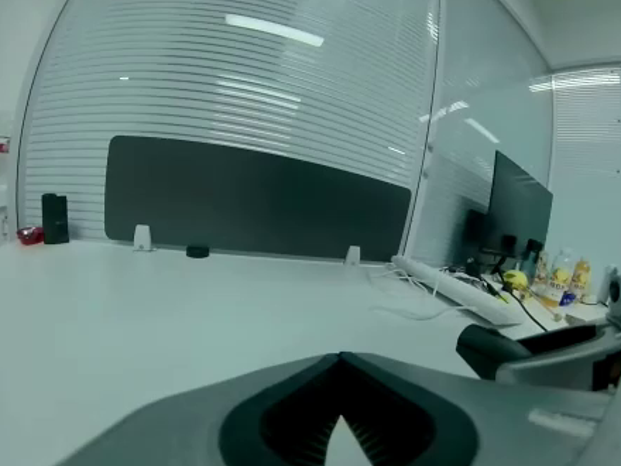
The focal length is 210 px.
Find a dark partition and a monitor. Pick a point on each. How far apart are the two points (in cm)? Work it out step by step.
Dark partition: at (257, 198), depth ≈ 46.0 cm
Monitor: at (520, 206), depth ≈ 65.9 cm
Gap in the image plane ≈ 90.7 cm
Depth gap = 65.9 - 46.0 = 19.9 cm
Total distance = √(gap in the image plane² + depth gap²) = √(90.7² + 19.9²) = 92.9 cm
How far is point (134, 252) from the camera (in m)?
0.370
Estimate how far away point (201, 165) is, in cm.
39.7
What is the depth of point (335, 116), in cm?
49.5
